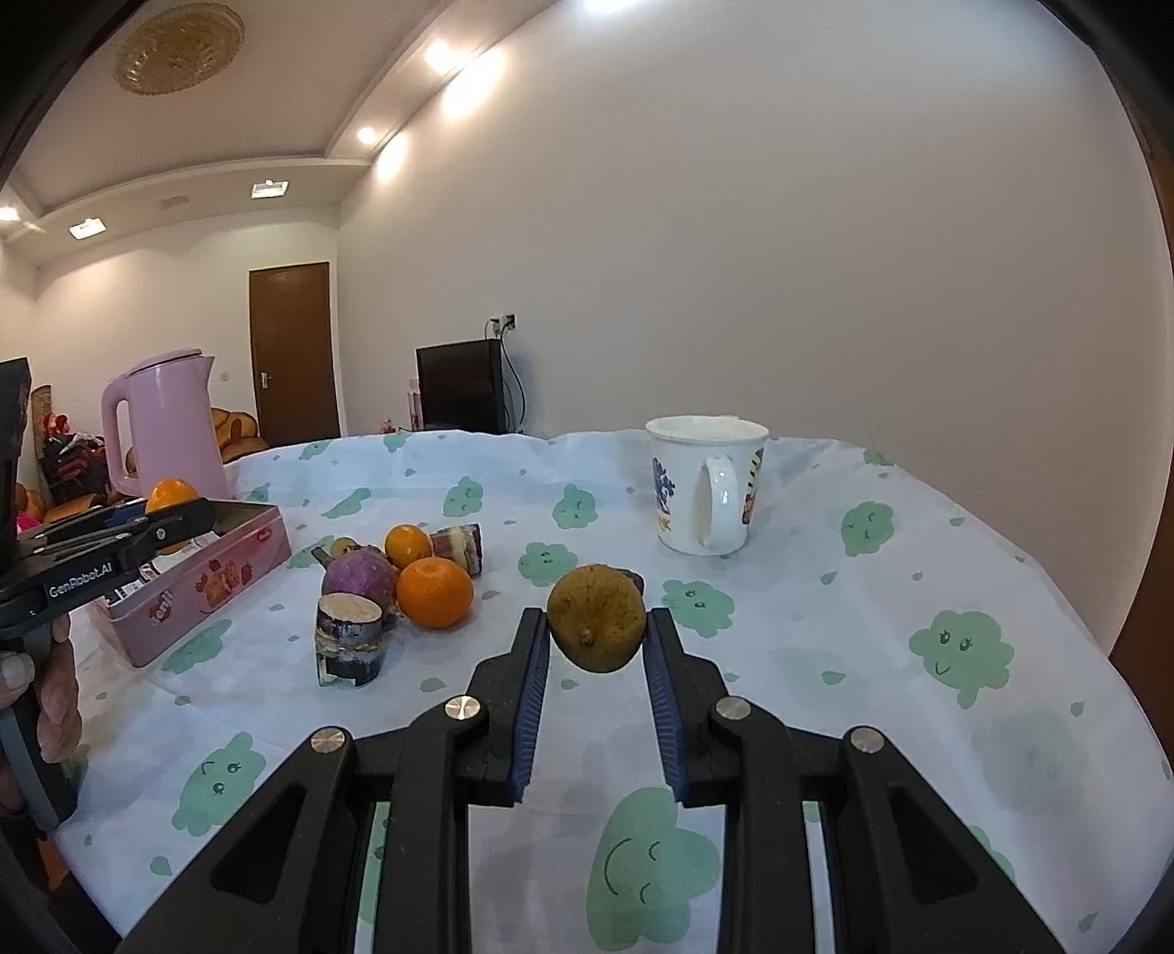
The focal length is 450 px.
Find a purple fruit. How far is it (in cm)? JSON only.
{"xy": [358, 575], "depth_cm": 23.6}
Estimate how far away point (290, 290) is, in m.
3.306
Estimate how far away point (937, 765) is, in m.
0.124
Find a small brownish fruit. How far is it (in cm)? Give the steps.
Position in the image: (596, 626)
Opposite edges: (596, 563), (596, 673)
Span in the image = 673 - 563 = 110 px
Actual span: about 2.9 cm
Distance from the camera = focal length * actual span / span in the image = 450 * 2.9 / 110 = 11.9 cm
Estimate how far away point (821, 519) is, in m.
0.336
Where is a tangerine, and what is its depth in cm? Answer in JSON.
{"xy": [435, 602], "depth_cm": 24.7}
